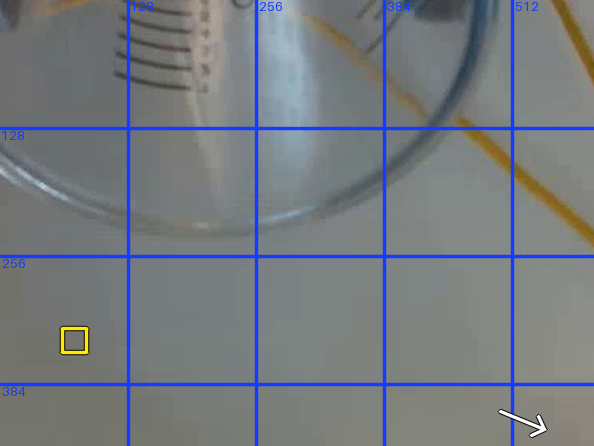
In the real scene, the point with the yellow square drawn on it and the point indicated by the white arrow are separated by 42.5 centimetres, point to point.
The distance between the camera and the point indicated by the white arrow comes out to 78.1 centimetres.
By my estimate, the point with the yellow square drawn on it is 90.8 centimetres from the camera.
